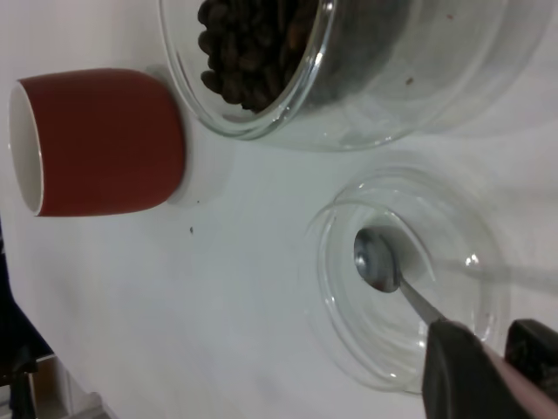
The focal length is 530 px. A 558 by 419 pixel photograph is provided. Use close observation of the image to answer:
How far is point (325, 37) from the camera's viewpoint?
4.88 inches

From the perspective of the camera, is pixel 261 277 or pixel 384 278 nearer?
pixel 384 278

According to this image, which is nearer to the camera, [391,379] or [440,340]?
[440,340]

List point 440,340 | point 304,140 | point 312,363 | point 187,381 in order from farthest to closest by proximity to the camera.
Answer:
point 187,381 → point 312,363 → point 304,140 → point 440,340

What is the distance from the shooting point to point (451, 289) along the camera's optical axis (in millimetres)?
203

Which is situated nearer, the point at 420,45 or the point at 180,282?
the point at 420,45

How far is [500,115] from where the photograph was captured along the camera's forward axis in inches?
6.94

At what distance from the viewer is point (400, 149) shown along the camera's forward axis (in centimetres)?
21.0

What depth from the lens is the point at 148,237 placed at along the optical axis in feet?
1.39

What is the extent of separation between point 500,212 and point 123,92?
230 mm

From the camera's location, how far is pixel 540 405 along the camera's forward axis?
11.1 centimetres

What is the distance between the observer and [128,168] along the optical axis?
0.32 metres

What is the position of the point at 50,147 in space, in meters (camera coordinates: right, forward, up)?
(-0.120, 0.288, 0.036)

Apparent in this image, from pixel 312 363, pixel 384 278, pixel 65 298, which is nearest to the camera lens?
pixel 384 278

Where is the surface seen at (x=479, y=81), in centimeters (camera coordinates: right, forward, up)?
(6.9, 18.0, 4.4)

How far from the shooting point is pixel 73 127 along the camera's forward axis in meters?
0.30

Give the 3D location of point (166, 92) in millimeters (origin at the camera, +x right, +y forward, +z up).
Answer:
(-70, 346, 79)

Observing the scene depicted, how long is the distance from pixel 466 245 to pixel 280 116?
0.10 meters

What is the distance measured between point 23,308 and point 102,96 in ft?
2.26

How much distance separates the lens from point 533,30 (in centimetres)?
16.3

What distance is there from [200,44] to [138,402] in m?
0.42

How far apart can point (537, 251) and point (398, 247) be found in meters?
0.06

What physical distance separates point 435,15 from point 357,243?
0.10 metres
